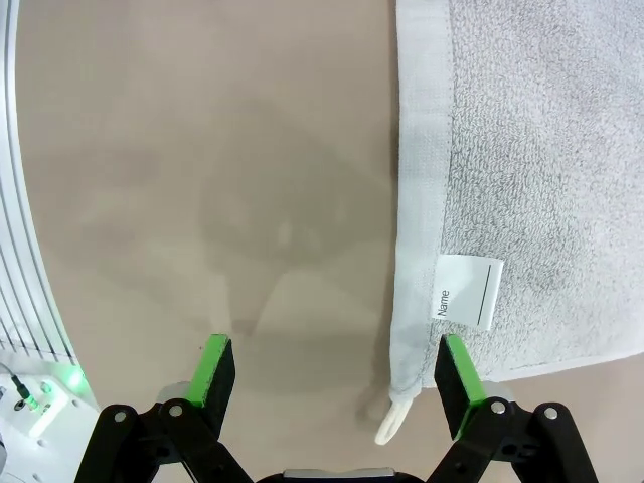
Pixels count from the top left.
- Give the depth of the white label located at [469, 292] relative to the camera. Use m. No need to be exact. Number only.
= 0.15
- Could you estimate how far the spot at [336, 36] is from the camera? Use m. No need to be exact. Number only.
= 0.11
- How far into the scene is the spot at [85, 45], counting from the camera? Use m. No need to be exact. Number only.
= 0.11
